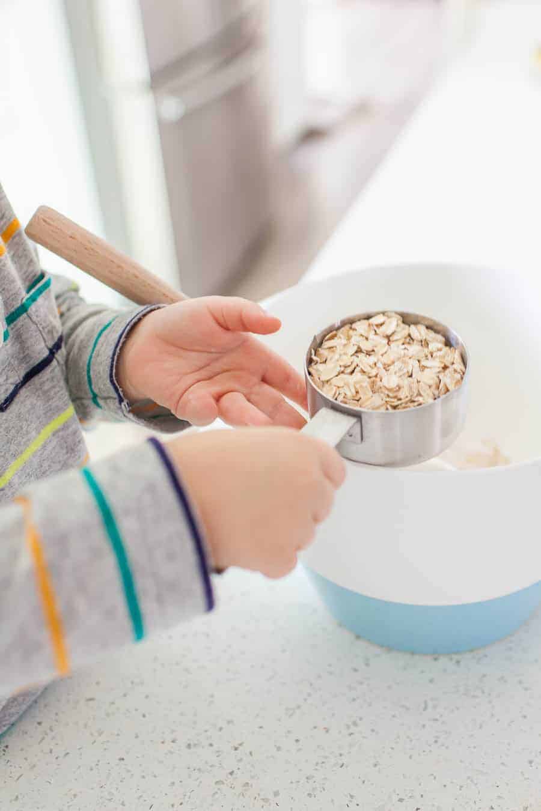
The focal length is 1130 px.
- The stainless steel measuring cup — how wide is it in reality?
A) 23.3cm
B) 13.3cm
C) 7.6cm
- C
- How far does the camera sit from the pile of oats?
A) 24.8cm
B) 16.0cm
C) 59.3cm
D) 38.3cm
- C
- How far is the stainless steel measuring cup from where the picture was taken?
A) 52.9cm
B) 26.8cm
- A
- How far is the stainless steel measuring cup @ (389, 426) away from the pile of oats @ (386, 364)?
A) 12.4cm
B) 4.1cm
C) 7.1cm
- C
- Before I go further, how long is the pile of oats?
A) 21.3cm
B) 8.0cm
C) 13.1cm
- B
